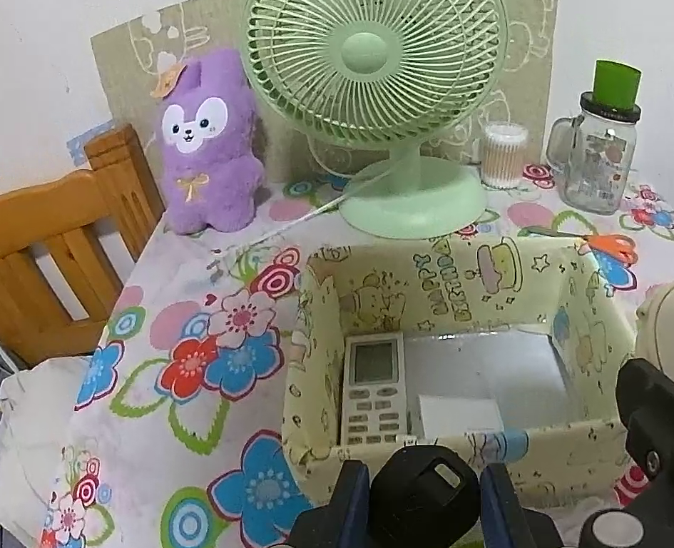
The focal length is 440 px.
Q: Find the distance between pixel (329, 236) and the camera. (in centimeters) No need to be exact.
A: Maybe 49 cm.
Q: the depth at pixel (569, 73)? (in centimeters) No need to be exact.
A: Estimated at 49 cm.
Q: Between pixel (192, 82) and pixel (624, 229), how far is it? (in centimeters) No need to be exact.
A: roughly 54 cm
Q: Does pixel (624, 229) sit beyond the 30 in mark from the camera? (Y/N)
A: N
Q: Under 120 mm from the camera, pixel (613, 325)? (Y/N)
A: N
